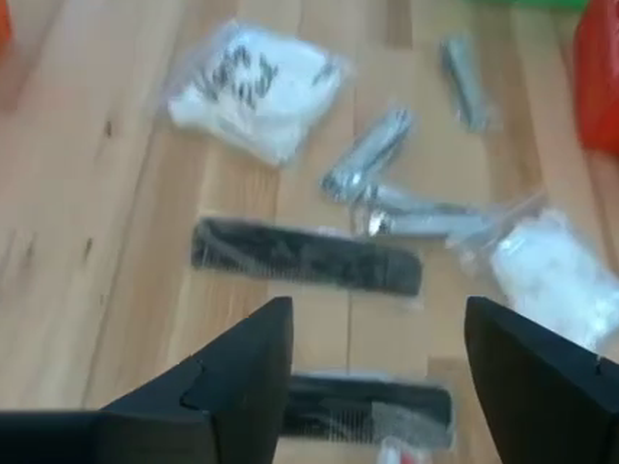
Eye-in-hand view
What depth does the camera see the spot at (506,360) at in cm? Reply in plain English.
Around 8.1 cm.

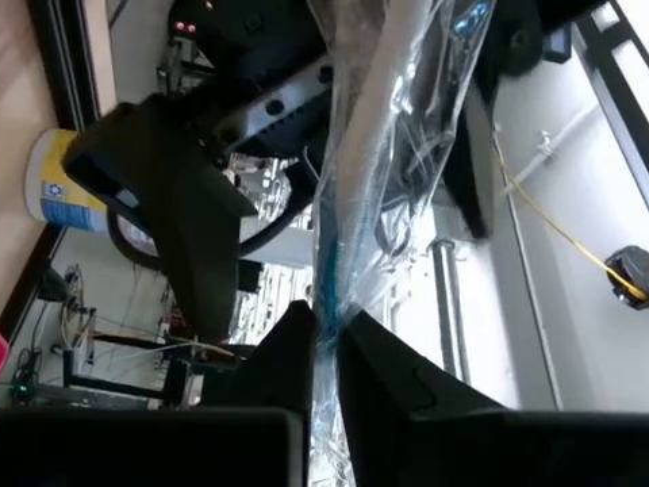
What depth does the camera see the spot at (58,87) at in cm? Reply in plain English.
Around 44.1 cm.

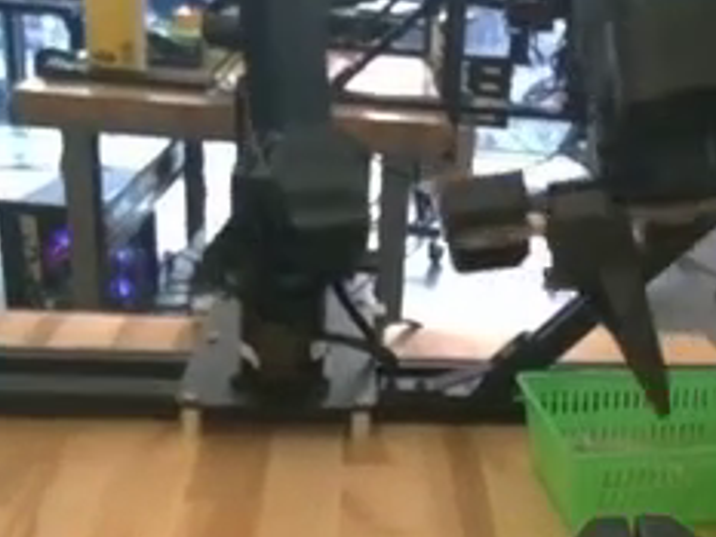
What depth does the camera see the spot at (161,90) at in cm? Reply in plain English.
Around 193.9 cm.

